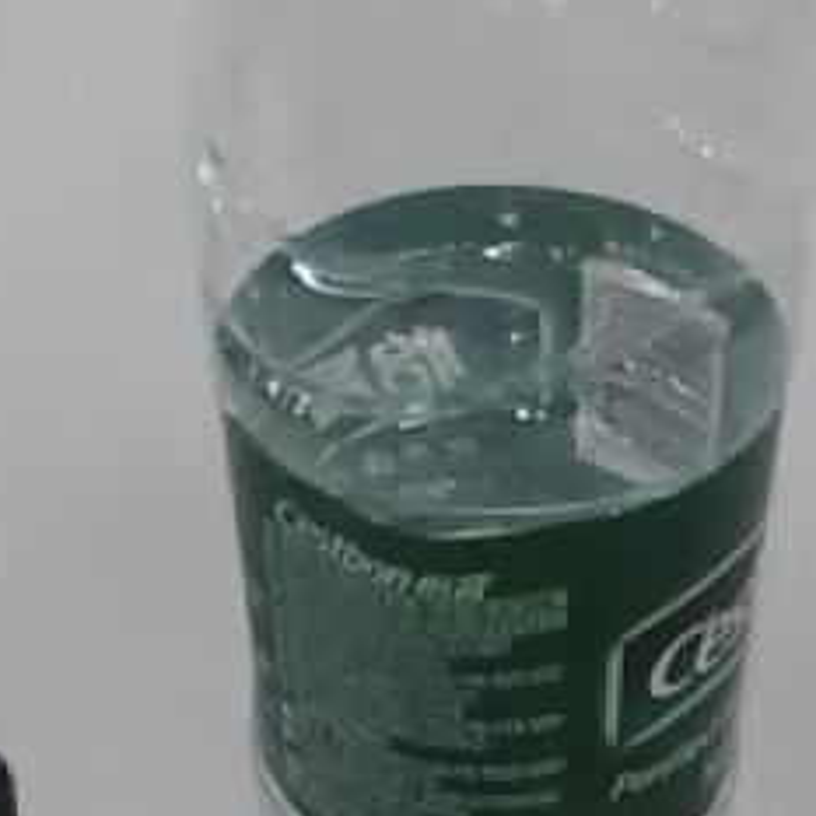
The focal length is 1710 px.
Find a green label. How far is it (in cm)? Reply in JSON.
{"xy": [499, 716], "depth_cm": 16.7}
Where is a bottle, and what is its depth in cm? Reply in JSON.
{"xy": [506, 40], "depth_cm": 39.4}
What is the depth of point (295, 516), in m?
0.16
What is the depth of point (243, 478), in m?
0.17
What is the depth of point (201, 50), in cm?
39.2
